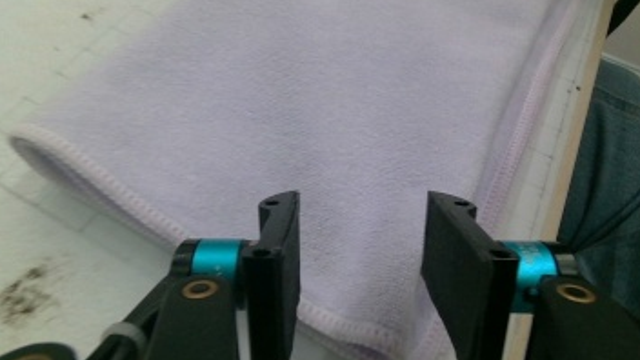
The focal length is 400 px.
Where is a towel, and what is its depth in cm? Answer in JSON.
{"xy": [331, 93], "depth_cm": 20.2}
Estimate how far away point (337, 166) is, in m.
0.182
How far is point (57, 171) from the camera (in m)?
0.163
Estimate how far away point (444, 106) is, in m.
0.204
